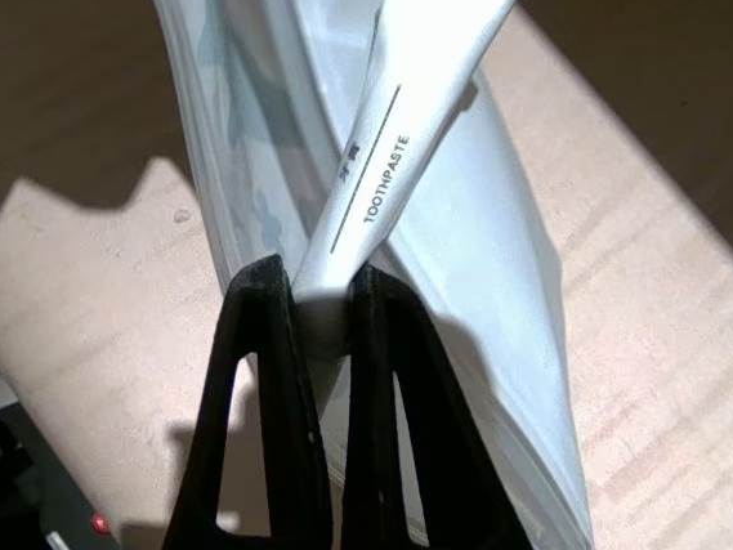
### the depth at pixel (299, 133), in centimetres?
About 12.2 centimetres.

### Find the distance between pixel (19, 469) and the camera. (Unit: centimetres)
About 77.6 centimetres.

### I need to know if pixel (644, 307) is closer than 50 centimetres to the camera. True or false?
True.

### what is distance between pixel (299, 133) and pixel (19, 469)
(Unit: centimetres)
About 76.3 centimetres.

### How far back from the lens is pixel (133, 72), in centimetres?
About 27.1 centimetres.

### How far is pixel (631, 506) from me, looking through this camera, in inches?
About 10.2 inches.

